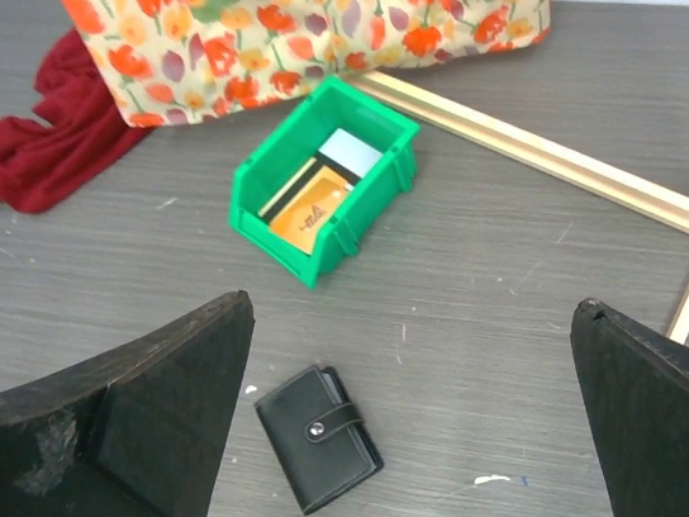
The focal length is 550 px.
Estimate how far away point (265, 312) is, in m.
0.544
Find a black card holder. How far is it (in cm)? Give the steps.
Position in the image: (309, 416)
Edge pixels: (291, 381), (345, 492)
Size in the image = sqrt((345 - 291)^2 + (492 - 381)^2) = 123 px
Actual size: about 10.5 cm
Depth = focal length * actual size / size in the image = 550 * 10.5 / 123 = 47.0 cm
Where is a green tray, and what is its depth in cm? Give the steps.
Position in the image: (338, 107)
Edge pixels: (264, 249), (383, 107)
Size in the image = sqrt((383 - 264)^2 + (249 - 107)^2) = 185 px
Actual size: about 18.1 cm
Depth = focal length * actual size / size in the image = 550 * 18.1 / 185 = 53.8 cm
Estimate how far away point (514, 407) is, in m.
0.478
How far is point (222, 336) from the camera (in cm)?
12.7
